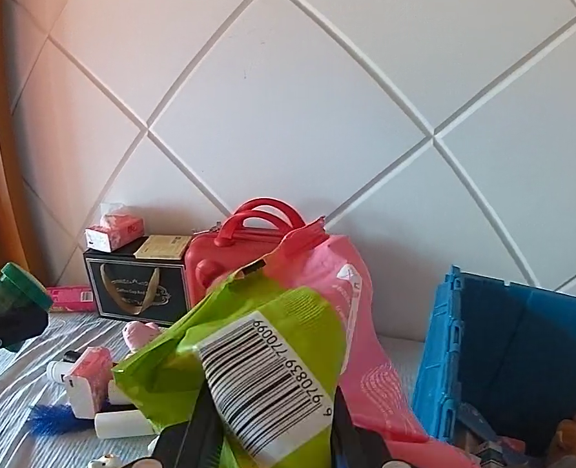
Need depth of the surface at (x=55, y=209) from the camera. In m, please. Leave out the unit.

1.017

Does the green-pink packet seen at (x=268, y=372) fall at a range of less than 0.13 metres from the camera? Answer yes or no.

Yes.

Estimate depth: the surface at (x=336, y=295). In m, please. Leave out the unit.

0.115

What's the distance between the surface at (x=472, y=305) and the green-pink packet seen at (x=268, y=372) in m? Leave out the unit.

0.488

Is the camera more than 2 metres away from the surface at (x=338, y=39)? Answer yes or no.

No.

